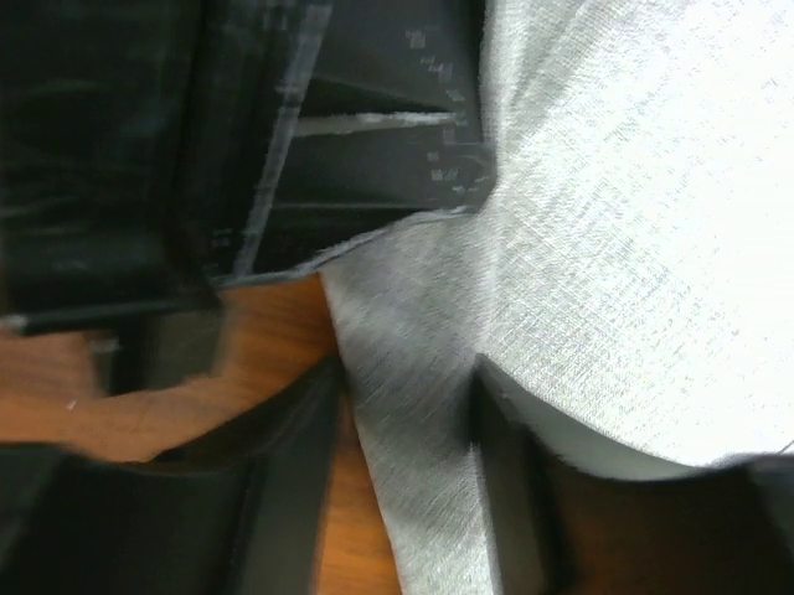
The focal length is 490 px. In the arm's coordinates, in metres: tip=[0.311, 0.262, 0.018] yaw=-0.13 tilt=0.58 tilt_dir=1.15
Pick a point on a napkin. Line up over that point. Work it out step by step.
Napkin: at (619, 222)
Going straight down, the gripper lands at: (402, 363)
Error right in the image ~ 0.070 m
Error up in the image ~ 0.040 m
Image right, in the arm's axes = (cos(yaw), sin(yaw)) = (cos(-0.13), sin(-0.13)) = (0.992, -0.130)
Image up, in the arm's axes = (-sin(yaw), cos(yaw)) = (0.130, 0.992)
Move = error right * image right + error up * image up = 0.070 * (0.992, -0.130) + 0.040 * (0.130, 0.992) = (0.075, 0.031) m
Target = tip + move = (0.311, 0.262) + (0.075, 0.031) = (0.386, 0.293) m
Length of the move = sqrt(0.075**2 + 0.031**2) = 0.081 m
Lined up before the move (within 0.02 m)? 0.081 >= 0.02, so no
